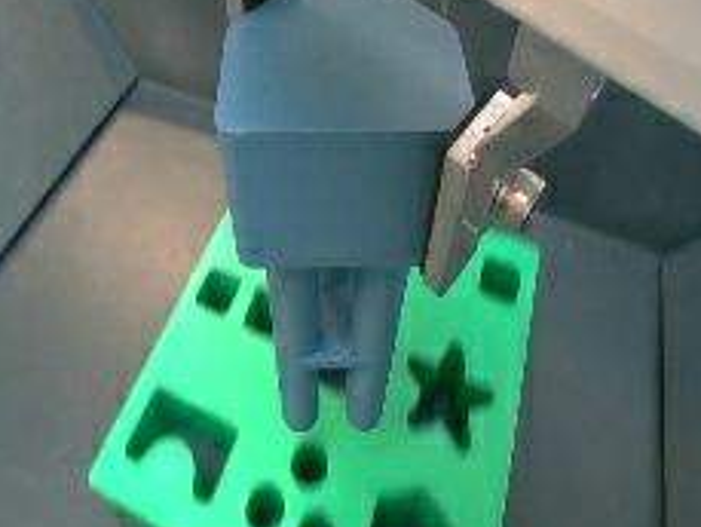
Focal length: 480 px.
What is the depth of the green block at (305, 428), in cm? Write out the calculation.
Real span: about 23.2 cm
Endpoints: (128, 403), (510, 458)
Apparent span = sqrt((510 - 128)^2 + (458 - 403)^2) = 386 px
Distance from the camera = focal length * real span / apparent span = 480 * 23.2 / 386 = 28.8 cm
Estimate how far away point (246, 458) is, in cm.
28.1
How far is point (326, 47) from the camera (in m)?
0.136
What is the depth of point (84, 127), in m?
0.482
